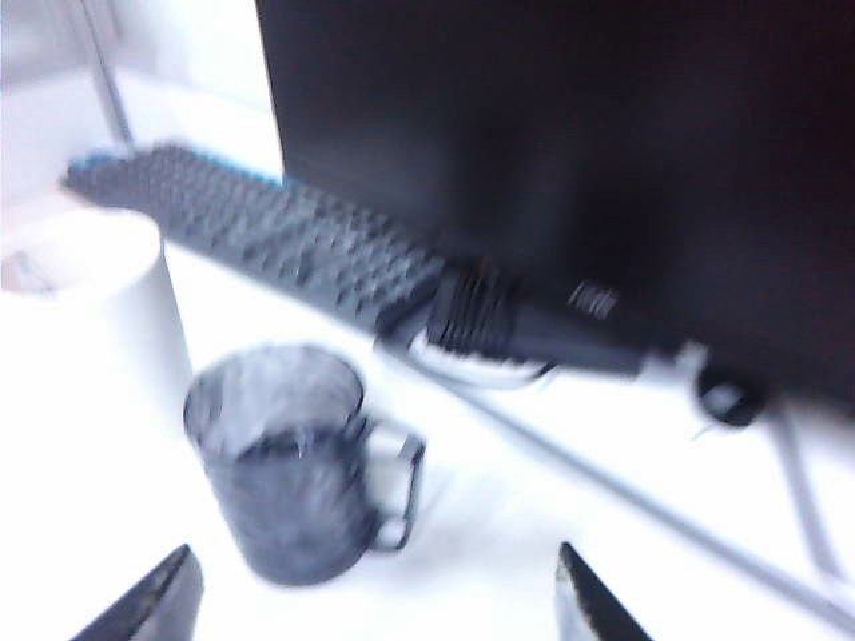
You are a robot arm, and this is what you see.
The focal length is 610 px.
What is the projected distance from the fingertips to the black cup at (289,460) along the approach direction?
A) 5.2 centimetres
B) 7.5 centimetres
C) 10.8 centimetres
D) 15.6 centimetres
C)
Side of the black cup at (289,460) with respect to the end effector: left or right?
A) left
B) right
A)
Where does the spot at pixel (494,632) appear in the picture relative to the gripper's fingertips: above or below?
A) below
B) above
A)
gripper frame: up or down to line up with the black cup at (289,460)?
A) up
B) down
B)
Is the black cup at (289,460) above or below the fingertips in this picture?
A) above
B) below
A)
